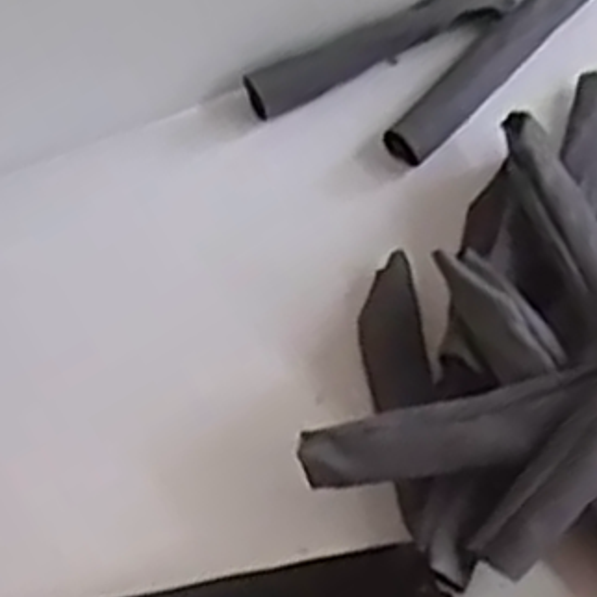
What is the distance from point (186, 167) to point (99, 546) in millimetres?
239

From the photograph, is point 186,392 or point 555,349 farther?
point 186,392

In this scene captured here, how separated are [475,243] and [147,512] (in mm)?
240

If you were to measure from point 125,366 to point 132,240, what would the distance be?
0.261 ft

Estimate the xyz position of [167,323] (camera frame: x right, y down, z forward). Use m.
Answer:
(-0.076, 0.014, 0.758)

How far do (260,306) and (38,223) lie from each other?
0.464 feet

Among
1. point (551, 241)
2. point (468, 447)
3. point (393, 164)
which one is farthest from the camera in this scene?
point (393, 164)

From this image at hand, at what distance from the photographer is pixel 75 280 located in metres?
0.766

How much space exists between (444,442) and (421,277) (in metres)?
0.138

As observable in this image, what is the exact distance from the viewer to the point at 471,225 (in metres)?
0.760

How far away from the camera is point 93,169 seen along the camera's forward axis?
79.9 centimetres

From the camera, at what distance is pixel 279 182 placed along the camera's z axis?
797mm

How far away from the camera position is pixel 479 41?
83.5 cm

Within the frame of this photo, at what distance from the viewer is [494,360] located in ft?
2.192

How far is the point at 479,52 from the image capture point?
32.90 inches

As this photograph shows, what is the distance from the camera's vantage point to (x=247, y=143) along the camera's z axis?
81.1 cm

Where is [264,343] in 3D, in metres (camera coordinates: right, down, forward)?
(-0.020, 0.026, 0.751)

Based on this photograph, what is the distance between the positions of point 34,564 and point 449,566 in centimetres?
21.9

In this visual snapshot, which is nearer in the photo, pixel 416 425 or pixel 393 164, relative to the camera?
pixel 416 425

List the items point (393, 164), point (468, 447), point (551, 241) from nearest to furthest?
point (468, 447) < point (551, 241) < point (393, 164)

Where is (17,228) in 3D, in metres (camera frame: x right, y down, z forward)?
(-0.165, -0.041, 0.773)

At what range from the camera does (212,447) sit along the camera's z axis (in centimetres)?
72.5
